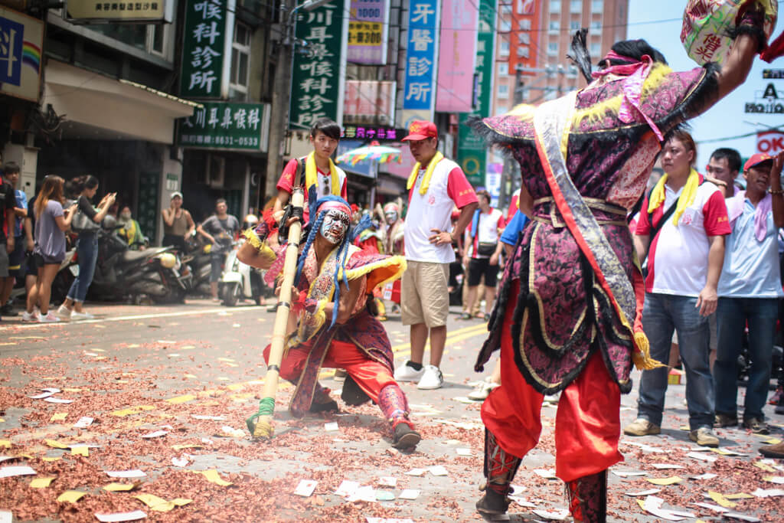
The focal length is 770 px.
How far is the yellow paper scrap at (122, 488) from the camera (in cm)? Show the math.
Edge pixels: (103, 487), (136, 487)
Physical size ~ 13.5 cm
Size in the image = 136 - 103 = 33 px
Depth = focal length * physical size / size in the image = 770 * 13.5 / 33 = 315.0 cm
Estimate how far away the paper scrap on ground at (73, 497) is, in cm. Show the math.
Edge pixels: (57, 499), (86, 493)
Physical size ~ 11.7 cm
Size in the image = sqrt((86 - 57)**2 + (499 - 493)**2) = 30 px
Depth = focal length * physical size / size in the image = 770 * 11.7 / 30 = 300.3 cm
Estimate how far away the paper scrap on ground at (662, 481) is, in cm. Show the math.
Edge pixels: (648, 482), (682, 478)
Physical size ~ 17.8 cm
Size in the image = sqrt((682 - 648)**2 + (482 - 478)**2) = 34 px
Depth = focal length * physical size / size in the image = 770 * 17.8 / 34 = 403.1 cm
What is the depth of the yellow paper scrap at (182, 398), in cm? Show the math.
Edge pixels: (168, 402), (194, 396)
Physical size ~ 17.9 cm
Size in the image = sqrt((194 - 168)**2 + (402 - 396)**2) = 27 px
Depth = focal length * physical size / size in the image = 770 * 17.9 / 27 = 510.5 cm
